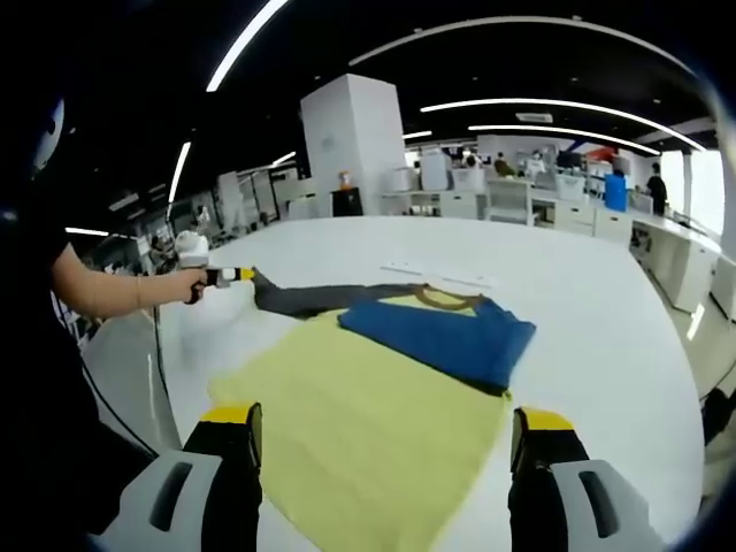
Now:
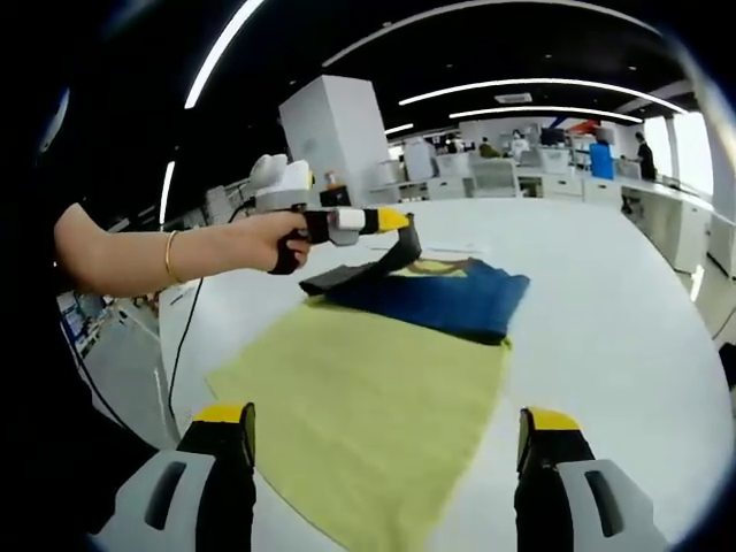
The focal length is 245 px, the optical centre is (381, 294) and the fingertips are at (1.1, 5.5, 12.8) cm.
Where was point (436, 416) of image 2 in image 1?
[434, 461]
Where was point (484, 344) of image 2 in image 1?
[486, 393]
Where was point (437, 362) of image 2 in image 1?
[439, 407]
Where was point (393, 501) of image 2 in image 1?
[390, 530]
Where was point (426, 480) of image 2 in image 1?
[420, 516]
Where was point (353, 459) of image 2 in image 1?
[353, 489]
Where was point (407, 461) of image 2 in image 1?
[404, 498]
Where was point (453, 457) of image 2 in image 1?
[446, 499]
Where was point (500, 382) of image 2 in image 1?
[497, 433]
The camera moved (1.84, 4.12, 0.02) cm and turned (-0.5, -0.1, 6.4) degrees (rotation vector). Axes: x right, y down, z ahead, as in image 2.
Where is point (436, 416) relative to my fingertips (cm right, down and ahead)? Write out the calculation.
Match in image 1: (434, 461)
Lens distortion: too large to triangulate
Depth: about 18.2 cm
Right of the camera: about 4.6 cm
Down from the camera: about 10.2 cm
From the fingertips = (right, down, depth) - fingertips = (4.6, 10.2, 18.2) - (1.1, 5.5, 12.8) = (3.5, 4.7, 5.4) cm
Between the fingers? no
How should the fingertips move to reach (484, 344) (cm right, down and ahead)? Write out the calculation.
Match in image 1: (486, 393)
Lens distortion: too large to triangulate
Depth: about 23.9 cm
Right of the camera: about 10.9 cm
Down from the camera: about 5.3 cm
From the fingertips = (right, down, depth) - fingertips = (10.9, 5.3, 23.9) - (1.1, 5.5, 12.8) = (9.8, -0.2, 11.1) cm
Between the fingers? no
